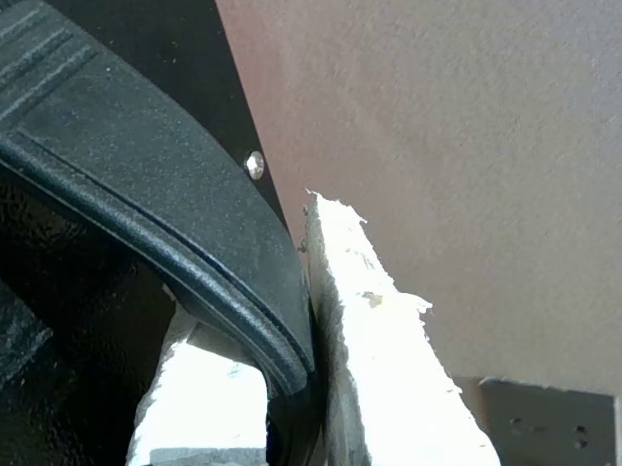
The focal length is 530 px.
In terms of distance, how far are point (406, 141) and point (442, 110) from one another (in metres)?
0.030

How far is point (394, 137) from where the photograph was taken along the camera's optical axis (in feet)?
1.189

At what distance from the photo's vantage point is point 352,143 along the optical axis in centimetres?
37.5

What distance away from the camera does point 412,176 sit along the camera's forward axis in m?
0.375

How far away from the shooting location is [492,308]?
1.369ft

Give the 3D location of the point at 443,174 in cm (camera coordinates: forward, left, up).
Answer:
(36.6, -8.6, 3.8)

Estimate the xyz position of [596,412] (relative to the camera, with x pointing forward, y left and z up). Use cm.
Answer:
(43.7, -21.8, -14.0)

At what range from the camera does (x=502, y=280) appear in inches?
15.73

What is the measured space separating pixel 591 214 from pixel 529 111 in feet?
0.257

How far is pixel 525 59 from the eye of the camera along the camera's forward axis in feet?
1.020

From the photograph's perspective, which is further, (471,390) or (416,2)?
(471,390)

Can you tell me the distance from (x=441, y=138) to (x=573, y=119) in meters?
0.072

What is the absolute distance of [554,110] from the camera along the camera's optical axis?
322 mm

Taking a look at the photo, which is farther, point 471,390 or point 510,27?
point 471,390

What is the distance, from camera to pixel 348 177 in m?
0.391

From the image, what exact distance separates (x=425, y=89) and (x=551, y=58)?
0.221ft

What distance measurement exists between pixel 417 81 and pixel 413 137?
37 millimetres

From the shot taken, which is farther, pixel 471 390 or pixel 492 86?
pixel 471 390

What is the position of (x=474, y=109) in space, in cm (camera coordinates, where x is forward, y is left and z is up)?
(33.5, -9.6, 7.3)

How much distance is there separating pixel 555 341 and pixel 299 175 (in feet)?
0.739

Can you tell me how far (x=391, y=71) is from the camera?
337mm
